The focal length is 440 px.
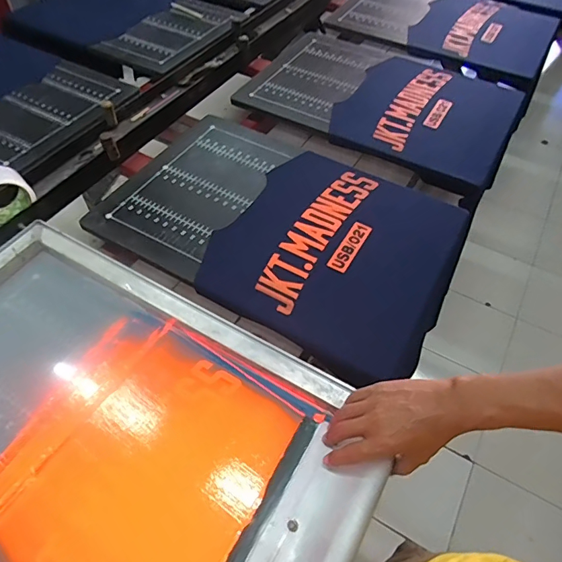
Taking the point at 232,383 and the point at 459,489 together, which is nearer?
the point at 232,383

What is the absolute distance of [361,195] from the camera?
2.717 ft

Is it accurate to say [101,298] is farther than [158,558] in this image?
Yes

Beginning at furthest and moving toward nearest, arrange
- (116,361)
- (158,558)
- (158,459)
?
(116,361) > (158,459) > (158,558)

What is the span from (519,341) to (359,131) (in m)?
1.008

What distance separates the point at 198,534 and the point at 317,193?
1.914 ft

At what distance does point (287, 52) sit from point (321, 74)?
12.7 centimetres

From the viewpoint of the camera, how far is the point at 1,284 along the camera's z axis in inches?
27.19

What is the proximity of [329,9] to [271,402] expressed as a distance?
1216 millimetres

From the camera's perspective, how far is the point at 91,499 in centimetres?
51.4

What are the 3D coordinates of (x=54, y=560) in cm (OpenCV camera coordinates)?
(-24.6, 30.4, 47.6)

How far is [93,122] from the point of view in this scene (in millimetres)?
887

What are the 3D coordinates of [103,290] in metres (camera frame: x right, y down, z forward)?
(-0.274, 0.014, 0.675)

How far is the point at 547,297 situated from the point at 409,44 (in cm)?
103.5

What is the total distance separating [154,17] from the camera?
48.27 inches

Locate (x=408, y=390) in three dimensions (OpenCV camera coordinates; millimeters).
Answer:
(136, 117, 467)

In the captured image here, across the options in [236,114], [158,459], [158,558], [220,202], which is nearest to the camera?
[158,558]

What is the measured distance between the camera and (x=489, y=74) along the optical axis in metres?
1.055

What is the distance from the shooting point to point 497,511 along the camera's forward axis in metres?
1.204

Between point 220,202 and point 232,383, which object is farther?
point 220,202

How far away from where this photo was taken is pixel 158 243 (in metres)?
0.749

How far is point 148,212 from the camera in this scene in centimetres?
79.2

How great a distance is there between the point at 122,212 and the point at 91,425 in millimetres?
385
